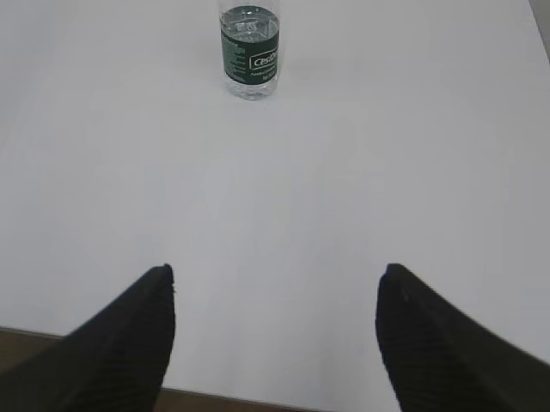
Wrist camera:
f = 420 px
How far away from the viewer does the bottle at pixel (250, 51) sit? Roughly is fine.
411 mm
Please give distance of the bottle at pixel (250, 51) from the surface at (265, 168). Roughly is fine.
115 mm
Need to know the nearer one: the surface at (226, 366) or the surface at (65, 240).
the surface at (226, 366)
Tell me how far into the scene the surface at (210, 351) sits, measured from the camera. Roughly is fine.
328 mm
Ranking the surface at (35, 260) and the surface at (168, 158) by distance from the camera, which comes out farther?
the surface at (168, 158)
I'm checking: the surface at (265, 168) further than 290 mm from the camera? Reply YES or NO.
YES
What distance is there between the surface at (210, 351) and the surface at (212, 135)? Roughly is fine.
217 mm
